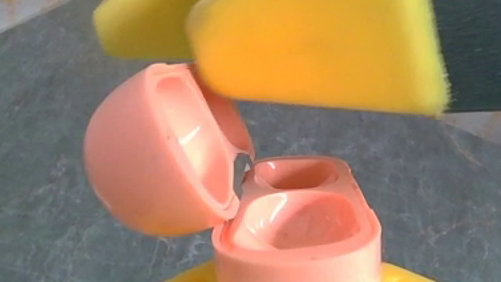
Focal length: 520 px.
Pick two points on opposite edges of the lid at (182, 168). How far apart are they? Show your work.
Actual size ≈ 2.1 cm
Endpoints: (109, 95), (231, 217)
Size in the image = √((231 − 109)² + (217 − 95)²) = 173 px
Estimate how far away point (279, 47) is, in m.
0.08
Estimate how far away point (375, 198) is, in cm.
56.3
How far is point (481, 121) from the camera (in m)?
0.75
